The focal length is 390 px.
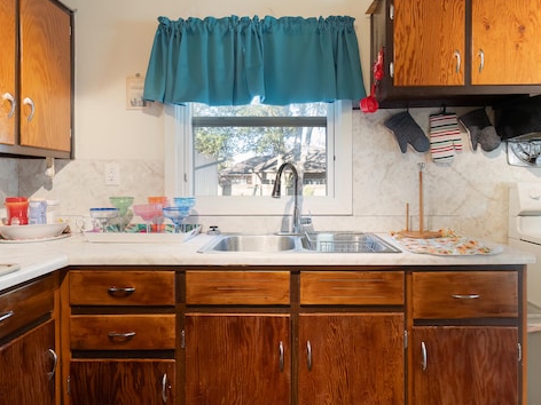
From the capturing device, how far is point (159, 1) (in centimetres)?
218

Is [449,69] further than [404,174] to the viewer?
No

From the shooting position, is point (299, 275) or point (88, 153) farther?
point (88, 153)

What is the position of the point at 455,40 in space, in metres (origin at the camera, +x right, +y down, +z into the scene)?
(0.87, -0.76, 1.78)

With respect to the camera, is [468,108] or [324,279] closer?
[324,279]

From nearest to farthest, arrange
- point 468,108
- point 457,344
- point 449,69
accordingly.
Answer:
point 457,344
point 449,69
point 468,108

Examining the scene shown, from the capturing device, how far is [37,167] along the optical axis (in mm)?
2248

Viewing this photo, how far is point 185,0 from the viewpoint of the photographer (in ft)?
7.11

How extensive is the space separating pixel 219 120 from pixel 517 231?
175 centimetres

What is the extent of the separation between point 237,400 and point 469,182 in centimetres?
165

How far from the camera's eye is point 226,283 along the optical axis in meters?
1.55

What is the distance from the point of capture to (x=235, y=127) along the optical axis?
7.40 feet

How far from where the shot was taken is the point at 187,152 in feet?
7.28

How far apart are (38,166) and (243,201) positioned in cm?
119

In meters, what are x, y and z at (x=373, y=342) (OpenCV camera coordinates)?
(0.40, 0.55, 1.51)

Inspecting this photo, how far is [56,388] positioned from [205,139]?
54.5 inches

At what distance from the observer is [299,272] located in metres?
1.54

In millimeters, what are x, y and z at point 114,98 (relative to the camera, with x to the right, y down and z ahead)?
(-884, -589, 2216)

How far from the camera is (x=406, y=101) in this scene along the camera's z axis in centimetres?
200

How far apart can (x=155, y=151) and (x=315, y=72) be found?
100 centimetres

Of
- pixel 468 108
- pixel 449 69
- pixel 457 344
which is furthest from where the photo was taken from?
pixel 468 108

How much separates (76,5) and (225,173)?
1.26 meters

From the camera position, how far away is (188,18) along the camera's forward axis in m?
2.10
